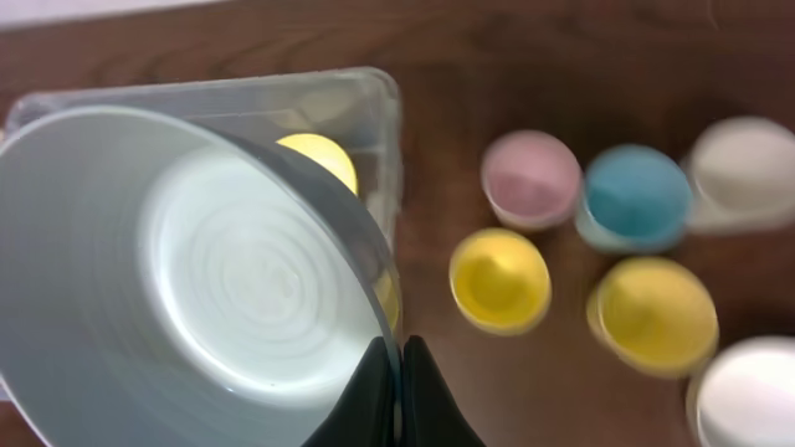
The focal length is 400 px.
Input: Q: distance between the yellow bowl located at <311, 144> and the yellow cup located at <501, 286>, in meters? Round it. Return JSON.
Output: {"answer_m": 0.22}
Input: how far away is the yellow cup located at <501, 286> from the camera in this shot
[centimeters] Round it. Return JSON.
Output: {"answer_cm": 36}
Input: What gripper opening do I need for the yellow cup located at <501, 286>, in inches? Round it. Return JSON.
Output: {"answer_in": 3}
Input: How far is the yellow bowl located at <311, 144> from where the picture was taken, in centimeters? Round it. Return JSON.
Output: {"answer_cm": 40}
